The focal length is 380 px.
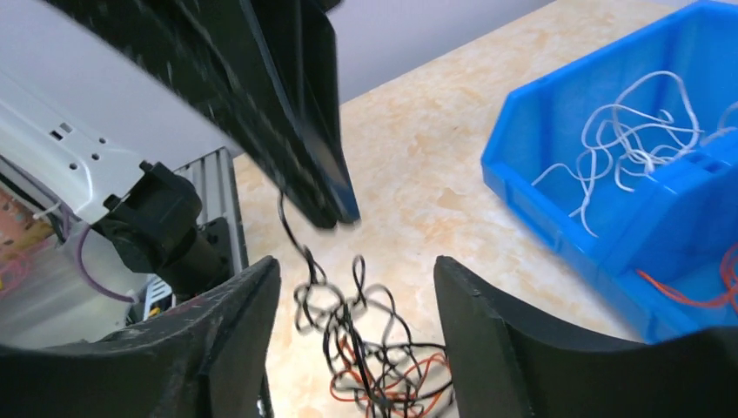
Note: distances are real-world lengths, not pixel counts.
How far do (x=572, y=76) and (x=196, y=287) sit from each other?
43.6cm

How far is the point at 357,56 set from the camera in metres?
0.666

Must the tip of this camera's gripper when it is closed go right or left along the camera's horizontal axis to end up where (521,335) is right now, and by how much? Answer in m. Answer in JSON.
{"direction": "right", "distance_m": 0.034}

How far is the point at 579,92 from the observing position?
0.345 metres

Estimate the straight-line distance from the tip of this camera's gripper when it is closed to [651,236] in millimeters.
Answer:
197

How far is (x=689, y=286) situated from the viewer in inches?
10.90

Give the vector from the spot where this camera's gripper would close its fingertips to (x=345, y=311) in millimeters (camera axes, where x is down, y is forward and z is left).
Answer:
(75, 211, 19)

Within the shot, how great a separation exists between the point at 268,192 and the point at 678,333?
1.556 ft

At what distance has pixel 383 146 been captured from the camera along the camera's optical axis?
53.4 centimetres

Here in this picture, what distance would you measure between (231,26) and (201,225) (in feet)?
1.540

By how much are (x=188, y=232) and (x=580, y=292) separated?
373 mm

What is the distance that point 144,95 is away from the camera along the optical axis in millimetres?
595

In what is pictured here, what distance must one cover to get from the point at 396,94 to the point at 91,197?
17.92 inches

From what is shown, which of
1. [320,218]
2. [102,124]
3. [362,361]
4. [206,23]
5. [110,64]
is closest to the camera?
[206,23]

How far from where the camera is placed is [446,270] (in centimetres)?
13.1

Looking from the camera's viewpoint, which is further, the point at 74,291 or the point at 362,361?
the point at 74,291

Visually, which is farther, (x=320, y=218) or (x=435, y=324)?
(x=435, y=324)

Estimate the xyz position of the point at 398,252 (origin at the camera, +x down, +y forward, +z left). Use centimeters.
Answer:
(4.3, 39.5, -3.0)

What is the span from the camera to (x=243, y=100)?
0.102 m

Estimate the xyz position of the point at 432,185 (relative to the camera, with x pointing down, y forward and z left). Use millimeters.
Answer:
(-32, 448, -75)

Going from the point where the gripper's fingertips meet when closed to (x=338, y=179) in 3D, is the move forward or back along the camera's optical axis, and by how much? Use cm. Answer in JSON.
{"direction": "back", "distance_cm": 2.3}

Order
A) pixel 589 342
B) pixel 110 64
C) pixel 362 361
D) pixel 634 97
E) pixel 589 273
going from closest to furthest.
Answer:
pixel 589 342 < pixel 589 273 < pixel 362 361 < pixel 634 97 < pixel 110 64

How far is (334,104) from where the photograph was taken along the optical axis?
0.139 m

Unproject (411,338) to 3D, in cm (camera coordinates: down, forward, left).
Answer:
(10.9, 32.5, -3.6)

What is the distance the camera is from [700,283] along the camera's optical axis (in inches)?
10.89

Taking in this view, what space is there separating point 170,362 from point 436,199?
1.257 feet
